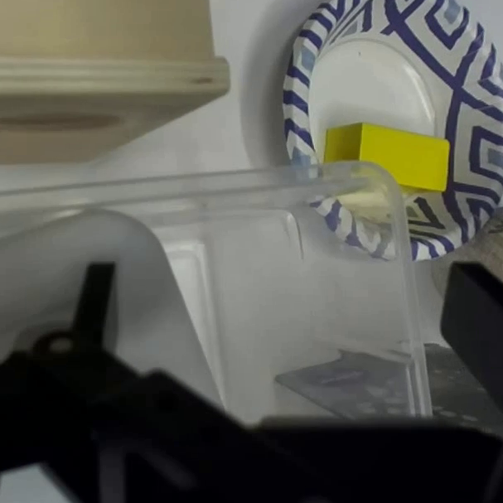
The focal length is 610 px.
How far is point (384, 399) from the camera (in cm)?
22.7
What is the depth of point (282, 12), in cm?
33.4
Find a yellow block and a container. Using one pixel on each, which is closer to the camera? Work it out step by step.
Yellow block: at (411, 153), depth ≈ 32.2 cm
Container: at (297, 302), depth ≈ 28.7 cm
Depths: 28.7 < 32.2
Closer: container
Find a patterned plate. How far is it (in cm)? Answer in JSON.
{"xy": [396, 12], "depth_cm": 33.2}
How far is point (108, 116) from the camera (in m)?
0.18
